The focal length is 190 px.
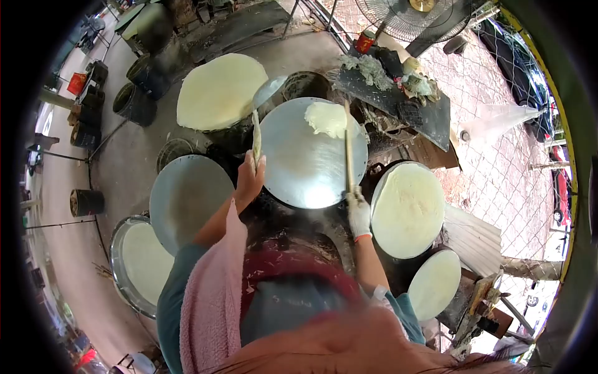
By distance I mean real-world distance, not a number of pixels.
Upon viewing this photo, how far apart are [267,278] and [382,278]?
0.324m

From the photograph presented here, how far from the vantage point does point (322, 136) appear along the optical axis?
61.4 cm

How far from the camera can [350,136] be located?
0.616m

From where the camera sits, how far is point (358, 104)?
800 millimetres

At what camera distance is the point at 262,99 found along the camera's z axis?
0.948 feet

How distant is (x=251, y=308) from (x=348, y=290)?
0.164m

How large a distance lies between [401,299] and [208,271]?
438 mm

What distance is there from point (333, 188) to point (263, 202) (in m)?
0.420

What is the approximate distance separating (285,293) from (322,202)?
0.403 metres

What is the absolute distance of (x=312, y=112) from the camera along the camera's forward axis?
600 millimetres

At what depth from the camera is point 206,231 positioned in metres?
0.384

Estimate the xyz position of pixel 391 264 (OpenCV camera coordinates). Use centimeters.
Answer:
(40.9, 34.4, 90.9)

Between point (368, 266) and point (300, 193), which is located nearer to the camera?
point (368, 266)

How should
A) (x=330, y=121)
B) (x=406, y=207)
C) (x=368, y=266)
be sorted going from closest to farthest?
(x=368, y=266), (x=330, y=121), (x=406, y=207)

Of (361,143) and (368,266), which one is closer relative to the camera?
(368,266)

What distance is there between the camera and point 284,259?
13.21 inches

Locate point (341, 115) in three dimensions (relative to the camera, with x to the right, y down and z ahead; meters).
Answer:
(0.094, -0.284, 0.607)

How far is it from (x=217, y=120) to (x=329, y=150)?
1.359 feet

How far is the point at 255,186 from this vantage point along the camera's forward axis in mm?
414

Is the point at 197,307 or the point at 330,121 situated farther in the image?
the point at 330,121

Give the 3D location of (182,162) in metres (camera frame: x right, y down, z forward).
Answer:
(-0.451, -0.126, 0.542)

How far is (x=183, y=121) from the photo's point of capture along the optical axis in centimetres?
54.7

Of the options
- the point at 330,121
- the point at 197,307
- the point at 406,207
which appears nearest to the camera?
the point at 197,307
